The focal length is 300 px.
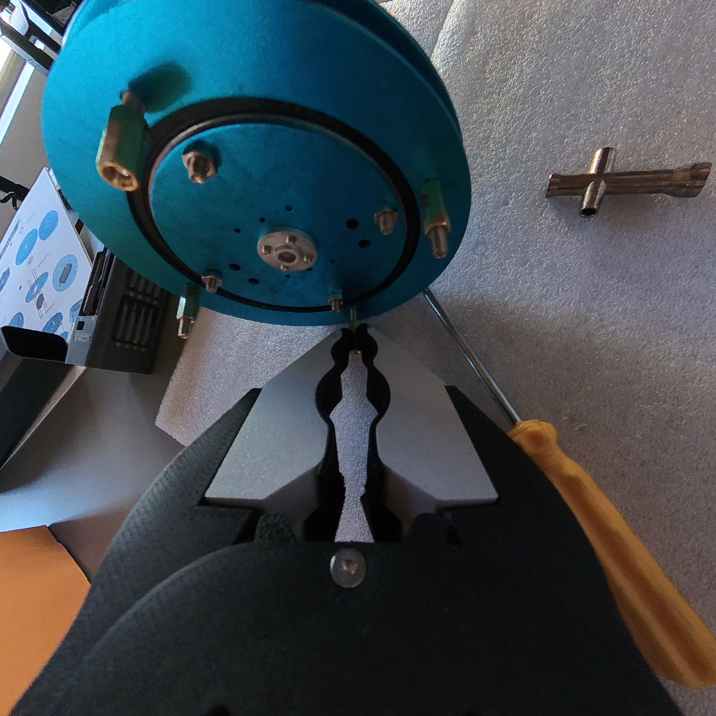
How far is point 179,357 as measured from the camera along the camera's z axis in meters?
0.215

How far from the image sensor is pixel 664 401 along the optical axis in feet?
0.322

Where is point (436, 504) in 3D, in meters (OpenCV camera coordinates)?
(0.017, 0.031, 0.064)

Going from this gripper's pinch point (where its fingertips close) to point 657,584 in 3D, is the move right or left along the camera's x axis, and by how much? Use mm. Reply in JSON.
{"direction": "right", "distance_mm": 79}

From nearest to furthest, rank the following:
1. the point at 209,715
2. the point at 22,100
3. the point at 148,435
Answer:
the point at 209,715 → the point at 148,435 → the point at 22,100

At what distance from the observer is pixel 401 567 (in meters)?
0.050

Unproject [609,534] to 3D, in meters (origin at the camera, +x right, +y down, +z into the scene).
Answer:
(0.071, 0.050, 0.085)

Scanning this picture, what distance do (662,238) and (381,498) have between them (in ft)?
0.436

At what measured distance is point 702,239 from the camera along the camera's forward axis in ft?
0.336

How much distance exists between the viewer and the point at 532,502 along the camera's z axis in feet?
0.208

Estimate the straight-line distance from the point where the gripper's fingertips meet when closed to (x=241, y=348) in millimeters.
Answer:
79

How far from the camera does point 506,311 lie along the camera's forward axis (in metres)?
0.125

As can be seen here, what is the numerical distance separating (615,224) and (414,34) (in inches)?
6.49

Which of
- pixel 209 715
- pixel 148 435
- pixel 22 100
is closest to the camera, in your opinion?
pixel 209 715

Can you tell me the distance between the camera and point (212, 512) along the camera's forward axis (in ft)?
0.206

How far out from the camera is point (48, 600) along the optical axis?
0.598 feet

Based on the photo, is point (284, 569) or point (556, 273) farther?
point (556, 273)

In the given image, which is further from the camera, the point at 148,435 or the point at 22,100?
the point at 22,100

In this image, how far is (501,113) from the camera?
0.470 ft

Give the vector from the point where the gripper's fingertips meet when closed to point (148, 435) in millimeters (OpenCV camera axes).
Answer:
(-147, 69, 59)

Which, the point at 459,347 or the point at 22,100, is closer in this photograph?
the point at 459,347

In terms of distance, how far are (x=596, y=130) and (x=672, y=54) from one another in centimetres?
3.6

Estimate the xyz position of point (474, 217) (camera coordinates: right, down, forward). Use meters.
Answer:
(0.054, -0.065, 0.139)

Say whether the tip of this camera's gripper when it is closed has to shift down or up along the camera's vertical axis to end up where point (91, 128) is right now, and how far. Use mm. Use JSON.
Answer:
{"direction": "up", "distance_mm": 39}

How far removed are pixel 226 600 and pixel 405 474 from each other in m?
0.040
